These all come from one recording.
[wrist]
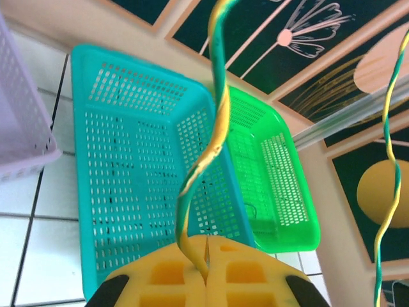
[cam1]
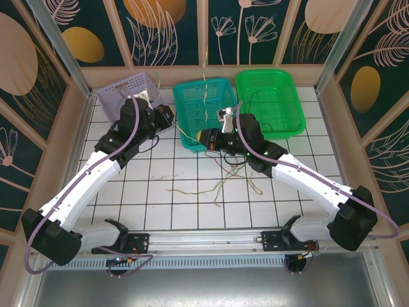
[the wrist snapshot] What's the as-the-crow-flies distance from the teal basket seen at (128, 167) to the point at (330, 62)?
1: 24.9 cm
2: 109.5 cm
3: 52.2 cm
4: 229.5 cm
3: 52.2 cm
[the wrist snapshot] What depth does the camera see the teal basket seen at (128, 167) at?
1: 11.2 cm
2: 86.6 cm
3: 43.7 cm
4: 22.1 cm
3: 43.7 cm
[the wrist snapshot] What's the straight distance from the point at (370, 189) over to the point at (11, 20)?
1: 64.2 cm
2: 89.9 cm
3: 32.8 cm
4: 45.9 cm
2: 89.9 cm
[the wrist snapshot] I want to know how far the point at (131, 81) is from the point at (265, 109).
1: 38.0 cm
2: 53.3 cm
1: 38.0 cm
